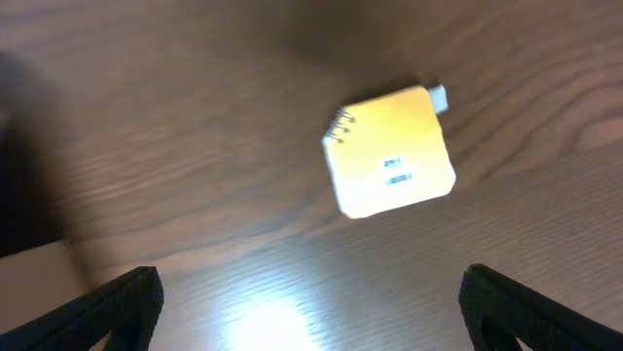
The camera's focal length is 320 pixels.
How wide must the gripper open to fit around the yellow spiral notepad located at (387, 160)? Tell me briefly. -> Somewhere near 8.3 centimetres.
